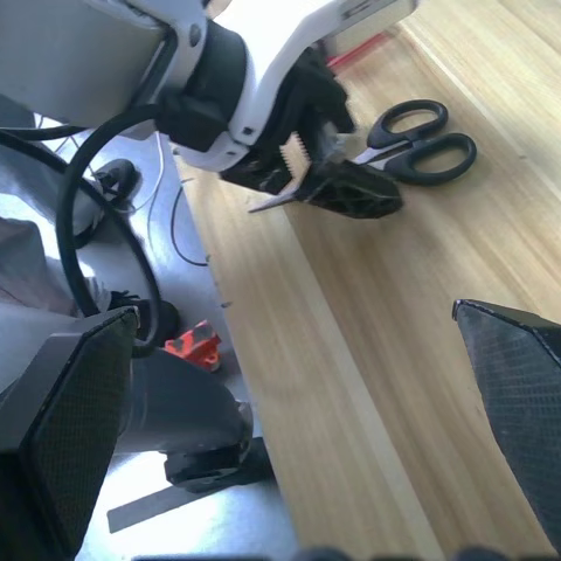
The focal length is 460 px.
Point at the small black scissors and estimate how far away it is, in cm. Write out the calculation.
Pixel: (393, 152)
Opposite edges: (375, 123), (471, 164)
Size in pixels = sqrt((471 - 375)^2 + (164 - 123)^2) = 104 px
Physical size: about 6.3 cm
Distance from the camera = focal length * physical size / size in pixels = 460 * 6.3 / 104 = 27.9 cm
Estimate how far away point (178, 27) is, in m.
0.155
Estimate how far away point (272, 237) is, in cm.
27.0
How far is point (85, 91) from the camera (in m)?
0.163
